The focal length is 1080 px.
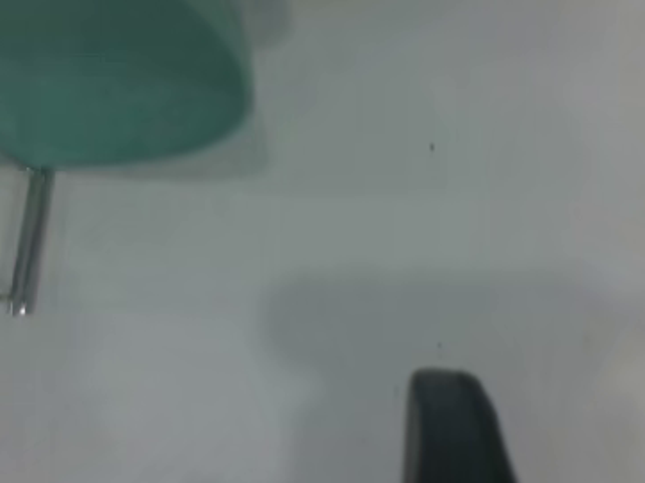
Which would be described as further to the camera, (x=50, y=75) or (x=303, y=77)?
(x=303, y=77)

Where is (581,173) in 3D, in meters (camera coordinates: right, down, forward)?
(0.077, -0.020, 0.331)

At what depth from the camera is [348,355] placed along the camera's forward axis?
0.32 meters

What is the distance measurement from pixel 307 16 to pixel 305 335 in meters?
0.10

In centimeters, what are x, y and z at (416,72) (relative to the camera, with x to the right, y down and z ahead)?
(2.8, -5.1, 33.0)

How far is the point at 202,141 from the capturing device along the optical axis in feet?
0.85

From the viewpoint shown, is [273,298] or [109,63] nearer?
[109,63]

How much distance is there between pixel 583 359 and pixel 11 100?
18.1 cm

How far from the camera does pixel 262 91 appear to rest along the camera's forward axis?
1.064 ft

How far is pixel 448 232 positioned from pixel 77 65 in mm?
146

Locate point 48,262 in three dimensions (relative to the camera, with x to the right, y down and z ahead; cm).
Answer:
(-8.0, 0.6, 31.1)

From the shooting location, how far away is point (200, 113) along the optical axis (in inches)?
9.35

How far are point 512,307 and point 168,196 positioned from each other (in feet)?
0.35

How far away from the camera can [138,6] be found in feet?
0.60

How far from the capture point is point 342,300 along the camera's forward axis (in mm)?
319

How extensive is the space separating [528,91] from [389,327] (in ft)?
0.27

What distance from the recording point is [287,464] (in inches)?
12.29

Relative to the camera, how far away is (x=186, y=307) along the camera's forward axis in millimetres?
314

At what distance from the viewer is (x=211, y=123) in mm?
244

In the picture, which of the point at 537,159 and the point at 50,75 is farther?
the point at 537,159

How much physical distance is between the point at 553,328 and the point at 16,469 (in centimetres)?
15.9
